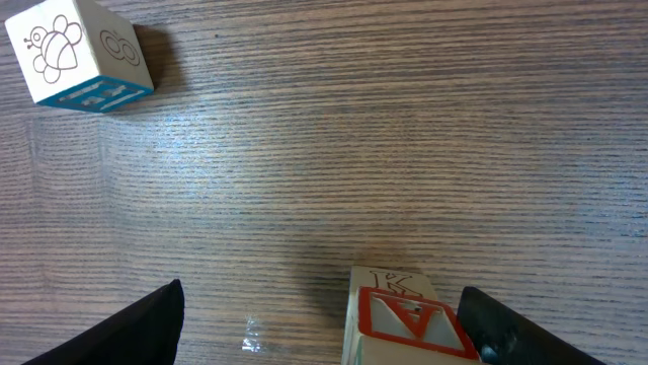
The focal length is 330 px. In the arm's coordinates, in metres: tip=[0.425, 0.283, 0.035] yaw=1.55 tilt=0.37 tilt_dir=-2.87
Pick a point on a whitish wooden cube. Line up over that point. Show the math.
Whitish wooden cube: at (75, 45)
Going straight down, the gripper lands at: (332, 257)
Offset right in the image: about -0.087 m
Offset up in the image: about 0.080 m
Image right, in the arm's axes = (cos(yaw), sin(yaw)) = (cos(1.55), sin(1.55)) = (0.021, 1.000)
Image up, in the arm's axes = (-sin(yaw), cos(yaw)) = (-1.000, 0.021)
Move = offset right * image right + offset up * image up = -0.087 * (0.021, 1.000) + 0.080 * (-1.000, 0.021) = (-0.082, -0.085) m
Goal = tip + move = (0.425, 0.283) + (-0.082, -0.085) = (0.343, 0.198) m
Length of the move = sqrt((-0.082)^2 + (-0.085)^2) = 0.118 m
Lined up before the move (within 0.02 m)? 0.118 >= 0.02, so no
